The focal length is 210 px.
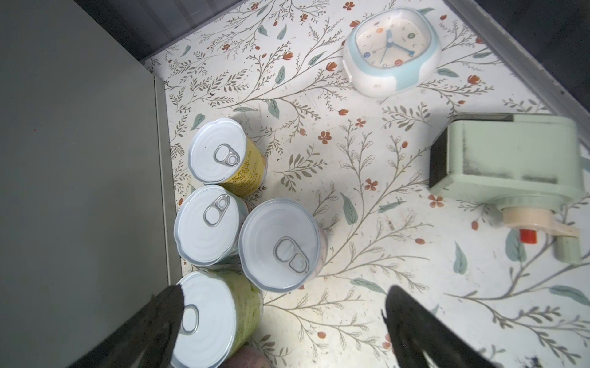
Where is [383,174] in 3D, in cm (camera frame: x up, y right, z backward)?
(0.5, 11.1, -23.2)

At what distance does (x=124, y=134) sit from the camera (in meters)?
0.265

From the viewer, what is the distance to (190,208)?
0.218m

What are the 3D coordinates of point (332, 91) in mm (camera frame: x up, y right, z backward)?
(113, 66, -283)

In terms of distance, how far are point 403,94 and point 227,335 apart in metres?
0.303

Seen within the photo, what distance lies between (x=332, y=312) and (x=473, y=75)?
0.291 meters

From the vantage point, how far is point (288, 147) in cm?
27.6

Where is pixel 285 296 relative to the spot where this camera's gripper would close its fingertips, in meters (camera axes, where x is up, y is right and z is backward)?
(-0.069, 0.003, -0.129)

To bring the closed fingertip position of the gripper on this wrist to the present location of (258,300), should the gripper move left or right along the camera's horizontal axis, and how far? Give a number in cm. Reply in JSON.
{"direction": "left", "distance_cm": 2.6}

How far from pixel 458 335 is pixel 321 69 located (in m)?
0.314

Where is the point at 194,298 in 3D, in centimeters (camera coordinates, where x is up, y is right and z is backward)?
(-10.2, -8.1, -18.8)

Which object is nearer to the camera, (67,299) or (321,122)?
(67,299)

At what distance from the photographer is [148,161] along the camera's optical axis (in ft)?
0.947

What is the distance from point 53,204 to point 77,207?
0.017 meters

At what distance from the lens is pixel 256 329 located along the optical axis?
0.222m

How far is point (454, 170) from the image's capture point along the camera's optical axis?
6.54 inches

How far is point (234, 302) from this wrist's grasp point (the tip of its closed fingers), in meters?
0.104

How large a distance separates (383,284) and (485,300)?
0.080 metres

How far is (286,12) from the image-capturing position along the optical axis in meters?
0.356

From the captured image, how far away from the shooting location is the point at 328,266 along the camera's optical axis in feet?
0.722

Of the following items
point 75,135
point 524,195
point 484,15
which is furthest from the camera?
point 484,15

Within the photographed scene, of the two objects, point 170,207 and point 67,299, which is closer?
point 67,299

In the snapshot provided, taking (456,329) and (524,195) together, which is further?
(456,329)

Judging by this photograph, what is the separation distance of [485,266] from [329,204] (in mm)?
146

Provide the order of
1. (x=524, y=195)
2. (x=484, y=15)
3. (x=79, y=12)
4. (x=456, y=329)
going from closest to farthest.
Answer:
(x=524, y=195) → (x=456, y=329) → (x=79, y=12) → (x=484, y=15)

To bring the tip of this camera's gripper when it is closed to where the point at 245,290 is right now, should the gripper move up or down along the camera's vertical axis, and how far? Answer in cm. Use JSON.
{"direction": "down", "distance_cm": 5.1}

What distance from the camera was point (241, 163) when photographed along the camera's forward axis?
21.7cm
